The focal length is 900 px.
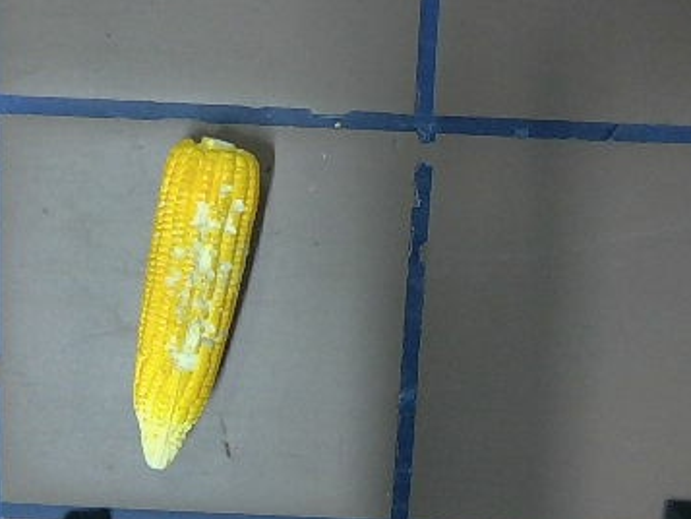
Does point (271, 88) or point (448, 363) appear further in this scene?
point (448, 363)

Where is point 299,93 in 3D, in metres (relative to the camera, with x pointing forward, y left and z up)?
(0.480, 0.025, 0.089)

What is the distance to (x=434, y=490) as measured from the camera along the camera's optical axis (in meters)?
0.533

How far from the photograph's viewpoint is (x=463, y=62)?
1.570ft

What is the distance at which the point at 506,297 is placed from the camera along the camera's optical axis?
1.668ft

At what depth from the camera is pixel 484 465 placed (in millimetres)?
530

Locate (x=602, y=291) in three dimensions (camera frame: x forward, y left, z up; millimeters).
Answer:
(509, -143, -17)

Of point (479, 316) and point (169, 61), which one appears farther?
point (479, 316)

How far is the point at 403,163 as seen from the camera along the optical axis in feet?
1.607

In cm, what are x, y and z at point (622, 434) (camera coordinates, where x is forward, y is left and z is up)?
(52.8, -15.8, -10.0)

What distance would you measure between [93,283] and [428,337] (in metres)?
0.191

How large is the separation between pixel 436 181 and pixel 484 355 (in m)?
0.104

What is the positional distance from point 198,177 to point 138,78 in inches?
2.87

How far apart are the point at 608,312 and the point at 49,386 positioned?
1.048 feet

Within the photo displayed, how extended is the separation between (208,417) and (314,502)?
0.080m

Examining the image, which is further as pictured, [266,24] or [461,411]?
[461,411]

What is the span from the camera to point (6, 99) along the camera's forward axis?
476 mm

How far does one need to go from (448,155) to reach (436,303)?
8.3 centimetres

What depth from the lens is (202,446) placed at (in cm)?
52.3

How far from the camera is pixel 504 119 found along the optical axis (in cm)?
48.6

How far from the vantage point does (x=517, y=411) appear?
524 millimetres
